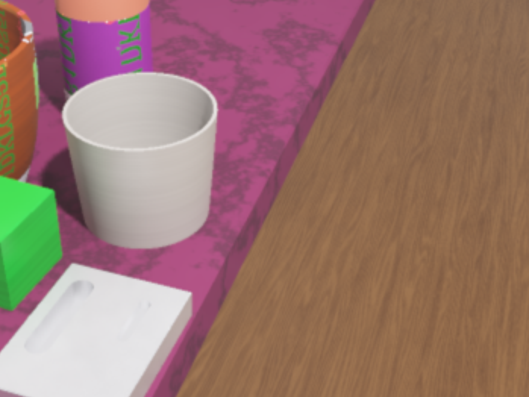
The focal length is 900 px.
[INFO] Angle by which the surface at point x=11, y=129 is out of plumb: 5 deg
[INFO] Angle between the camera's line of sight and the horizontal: 36 deg
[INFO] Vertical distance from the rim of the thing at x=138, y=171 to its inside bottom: 58 mm
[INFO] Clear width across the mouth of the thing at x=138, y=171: 73 mm
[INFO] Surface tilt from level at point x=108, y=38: 90 deg
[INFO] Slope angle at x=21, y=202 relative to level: 0 deg
